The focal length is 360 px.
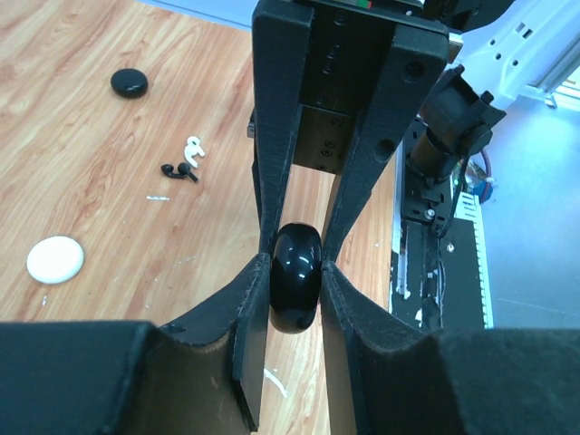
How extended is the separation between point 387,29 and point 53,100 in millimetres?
509

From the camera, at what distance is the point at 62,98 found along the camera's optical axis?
0.479 metres

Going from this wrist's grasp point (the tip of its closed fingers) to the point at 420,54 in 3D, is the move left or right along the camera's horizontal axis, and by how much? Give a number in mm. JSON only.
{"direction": "right", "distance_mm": 44}

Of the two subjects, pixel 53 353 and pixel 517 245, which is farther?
pixel 517 245

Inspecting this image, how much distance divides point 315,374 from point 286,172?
0.267 metres

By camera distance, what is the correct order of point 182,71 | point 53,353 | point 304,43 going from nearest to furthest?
point 53,353 < point 304,43 < point 182,71

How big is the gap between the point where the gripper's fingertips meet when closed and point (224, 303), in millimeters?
60

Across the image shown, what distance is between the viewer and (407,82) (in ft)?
0.430

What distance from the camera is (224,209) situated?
43.4 centimetres

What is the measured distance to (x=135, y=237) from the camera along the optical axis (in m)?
0.396

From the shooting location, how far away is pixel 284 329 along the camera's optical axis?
5.75 inches

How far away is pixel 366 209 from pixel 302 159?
0.922 feet

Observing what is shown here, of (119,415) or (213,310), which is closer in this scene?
(119,415)

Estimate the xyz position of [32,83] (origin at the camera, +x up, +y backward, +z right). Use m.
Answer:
(0.189, -0.482, -0.364)

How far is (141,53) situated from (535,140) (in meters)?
0.673

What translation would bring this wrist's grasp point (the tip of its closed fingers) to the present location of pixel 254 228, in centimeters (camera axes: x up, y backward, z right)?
(0.9, -27.9, -4.9)

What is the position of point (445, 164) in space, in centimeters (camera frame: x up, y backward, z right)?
(7.5, -47.2, 20.0)

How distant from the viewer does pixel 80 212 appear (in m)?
0.400

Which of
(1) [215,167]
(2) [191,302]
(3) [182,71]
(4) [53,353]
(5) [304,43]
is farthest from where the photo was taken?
(3) [182,71]

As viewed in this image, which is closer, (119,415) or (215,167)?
(119,415)

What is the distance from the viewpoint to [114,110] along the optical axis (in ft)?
1.588

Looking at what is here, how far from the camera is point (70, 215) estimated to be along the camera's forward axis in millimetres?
396

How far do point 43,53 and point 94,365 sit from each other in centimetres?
65.2

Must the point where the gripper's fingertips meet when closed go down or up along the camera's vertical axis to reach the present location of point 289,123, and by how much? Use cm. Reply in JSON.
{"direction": "up", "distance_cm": 5.9}

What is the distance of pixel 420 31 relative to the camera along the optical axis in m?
0.127

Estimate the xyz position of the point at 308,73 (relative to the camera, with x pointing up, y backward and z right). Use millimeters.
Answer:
(64, -153, 6)

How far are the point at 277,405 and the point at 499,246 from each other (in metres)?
0.356
